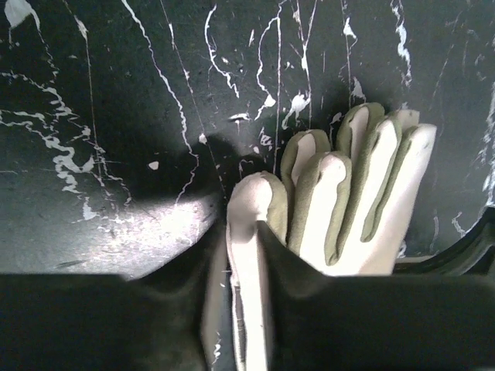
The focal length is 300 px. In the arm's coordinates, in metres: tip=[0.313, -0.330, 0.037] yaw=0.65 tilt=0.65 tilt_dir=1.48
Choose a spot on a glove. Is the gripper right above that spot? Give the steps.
Glove: at (341, 204)
Spot straight below the gripper: (240, 226)
Gap right in the picture ≈ 0.058 m
Gap up in the picture ≈ 0.002 m
Picture right, in the arm's axes = (cos(yaw), sin(yaw)) = (cos(0.65), sin(0.65)) = (0.796, 0.605)
Picture up, in the arm's axes = (-sin(yaw), cos(yaw)) = (-0.605, 0.796)
Move = gap right × picture right + gap up × picture up = 0.058 × (0.796, 0.605) + 0.002 × (-0.605, 0.796) = (0.045, 0.037) m
Goal = tip + move = (0.313, -0.330) + (0.045, 0.037) = (0.358, -0.293) m
Length of the move = √(0.045² + 0.037²) = 0.058 m
Lined up (within 0.02 m)? 0.058 ≥ 0.02, so no
